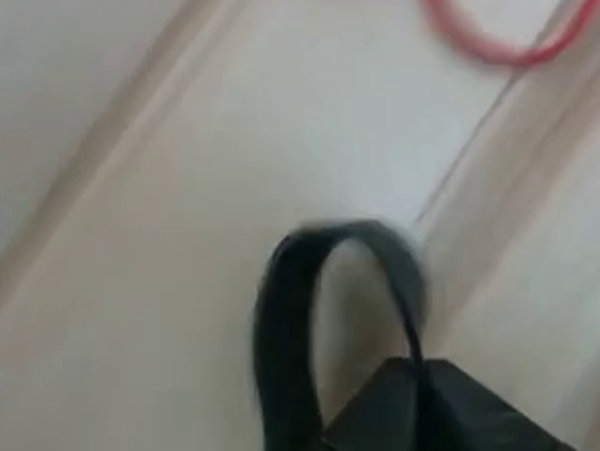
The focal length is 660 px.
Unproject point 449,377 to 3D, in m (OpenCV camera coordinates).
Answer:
(0.022, 0.022, 0.094)

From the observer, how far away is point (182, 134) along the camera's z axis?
0.390 ft

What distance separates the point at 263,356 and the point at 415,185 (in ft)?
0.136

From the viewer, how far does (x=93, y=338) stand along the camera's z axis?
11.7 centimetres

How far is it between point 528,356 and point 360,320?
33 mm

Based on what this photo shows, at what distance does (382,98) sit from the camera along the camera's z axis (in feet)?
0.395

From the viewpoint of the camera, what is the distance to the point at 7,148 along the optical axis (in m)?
0.118

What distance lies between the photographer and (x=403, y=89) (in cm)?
12.1

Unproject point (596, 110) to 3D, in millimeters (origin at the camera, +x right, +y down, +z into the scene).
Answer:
(57, -22, 122)

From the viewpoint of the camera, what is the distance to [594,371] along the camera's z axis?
0.120 metres

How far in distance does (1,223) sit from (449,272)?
79mm

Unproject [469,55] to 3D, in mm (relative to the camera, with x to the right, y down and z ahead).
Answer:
(32, -31, 121)

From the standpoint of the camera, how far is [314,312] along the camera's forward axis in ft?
0.387

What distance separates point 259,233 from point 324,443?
0.172 feet

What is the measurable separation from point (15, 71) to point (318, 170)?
0.054 metres

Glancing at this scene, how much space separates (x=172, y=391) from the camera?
117 mm

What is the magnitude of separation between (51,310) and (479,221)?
0.078 m

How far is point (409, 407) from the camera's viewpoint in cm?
8.3
